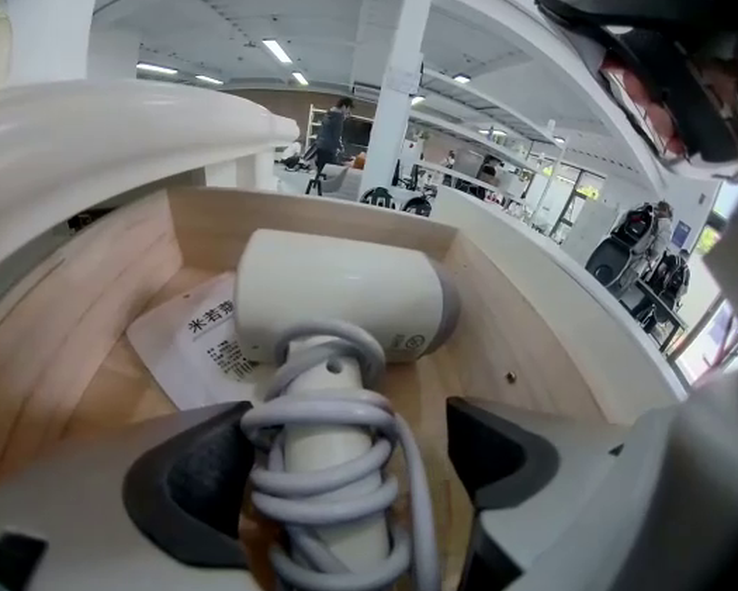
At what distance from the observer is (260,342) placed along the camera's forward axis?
3.65 inches

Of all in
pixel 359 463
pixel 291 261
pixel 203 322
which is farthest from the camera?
pixel 203 322

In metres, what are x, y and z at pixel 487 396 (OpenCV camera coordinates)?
(0.080, 0.066, 0.125)

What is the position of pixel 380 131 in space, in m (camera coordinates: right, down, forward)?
(0.120, -1.401, 1.557)

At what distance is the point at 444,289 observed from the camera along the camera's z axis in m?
0.114

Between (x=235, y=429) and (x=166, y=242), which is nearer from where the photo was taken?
(x=235, y=429)

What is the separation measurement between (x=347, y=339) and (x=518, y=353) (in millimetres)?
97

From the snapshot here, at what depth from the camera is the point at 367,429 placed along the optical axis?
0.084 metres

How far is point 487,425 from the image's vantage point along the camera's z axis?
8.0 centimetres

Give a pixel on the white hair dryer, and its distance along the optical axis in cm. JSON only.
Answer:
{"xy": [339, 308], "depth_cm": 9.5}

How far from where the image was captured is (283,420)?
0.251 feet

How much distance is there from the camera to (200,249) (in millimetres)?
148

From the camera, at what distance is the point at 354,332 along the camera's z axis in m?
0.105

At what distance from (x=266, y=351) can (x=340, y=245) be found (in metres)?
0.065

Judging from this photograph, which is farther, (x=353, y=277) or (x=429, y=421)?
(x=429, y=421)

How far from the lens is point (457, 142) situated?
201.6 cm

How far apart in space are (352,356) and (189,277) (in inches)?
6.03

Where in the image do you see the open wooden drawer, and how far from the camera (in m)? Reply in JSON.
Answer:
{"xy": [522, 348], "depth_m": 0.106}

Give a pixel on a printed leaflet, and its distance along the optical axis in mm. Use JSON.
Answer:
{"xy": [193, 348], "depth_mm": 99}

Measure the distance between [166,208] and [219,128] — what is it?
0.284 feet
